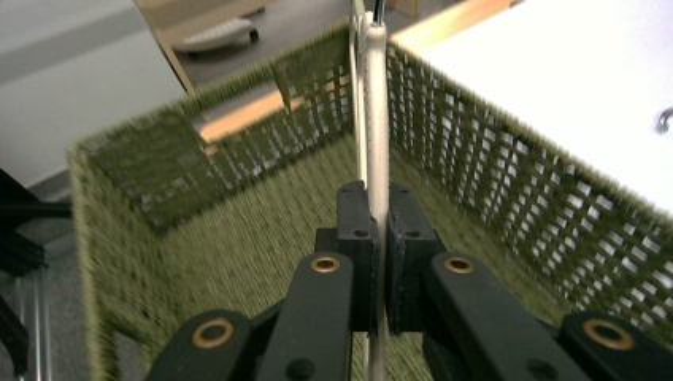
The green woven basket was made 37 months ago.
Depth of the basket at x=197, y=238 from the viewer?
=> About 32.8 centimeters
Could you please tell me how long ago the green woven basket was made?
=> 37 months ago
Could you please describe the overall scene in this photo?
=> A black gripper is holding a pale, cord-like strip above the inside of a green woven basket. A white surface lies to the right, and a grey floor and some light wooden parts can be seen in the background.
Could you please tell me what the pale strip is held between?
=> The black gripper's fingers
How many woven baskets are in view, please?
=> One
